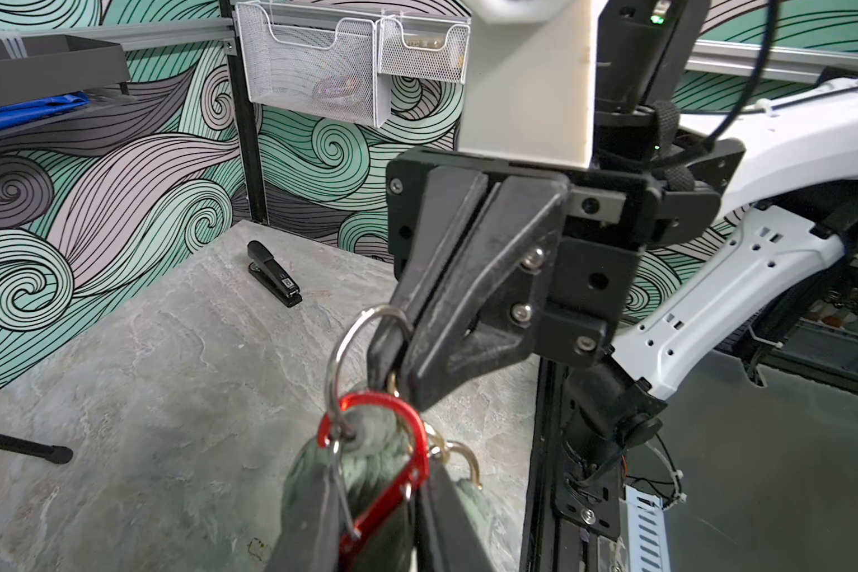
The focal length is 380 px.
From the fingertips, the distance to the red carabiner seen at (411, 476) comes to 0.018 m.
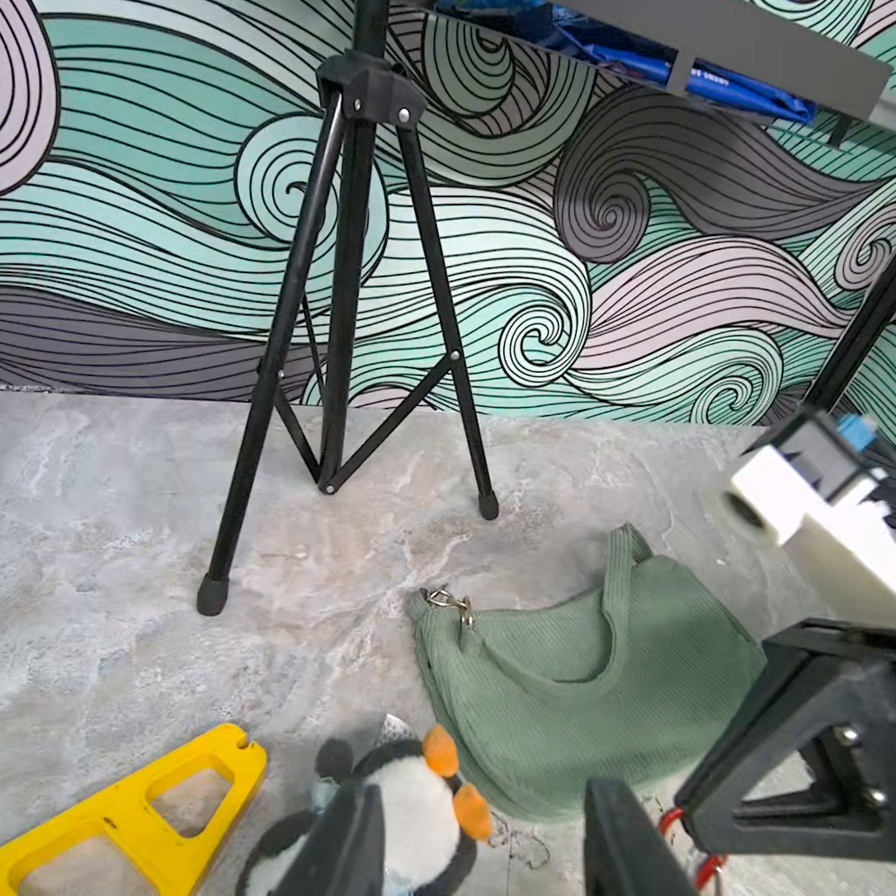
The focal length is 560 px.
From the fingertips, the distance to the bag seen at (605, 683) comes to 0.340 m.
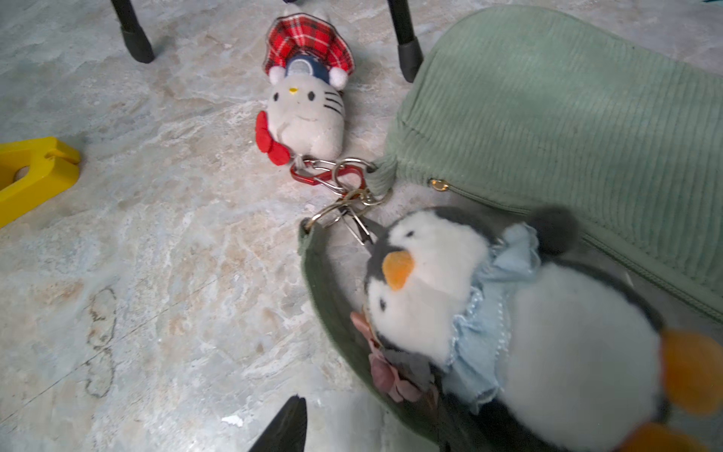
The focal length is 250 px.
From the fingertips, the distance to the penguin plush seen at (508, 336) comes to 0.045 m.
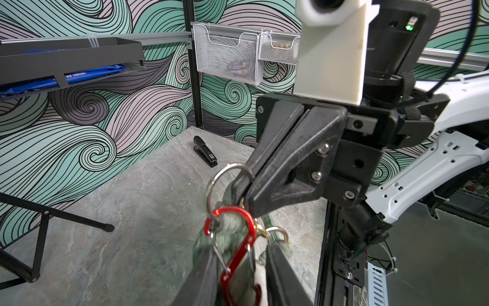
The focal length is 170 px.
From the fingertips, the distance to the red carabiner seen at (250, 238) comes to 0.013 m.
